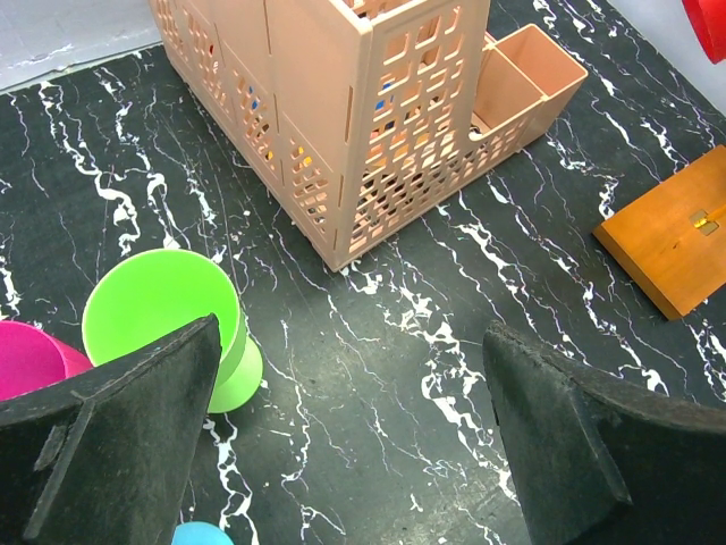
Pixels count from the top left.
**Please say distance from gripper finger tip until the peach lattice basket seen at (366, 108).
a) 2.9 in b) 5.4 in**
b

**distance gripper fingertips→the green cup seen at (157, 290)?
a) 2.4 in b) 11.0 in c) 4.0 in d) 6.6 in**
d

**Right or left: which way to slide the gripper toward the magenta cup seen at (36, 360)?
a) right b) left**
b

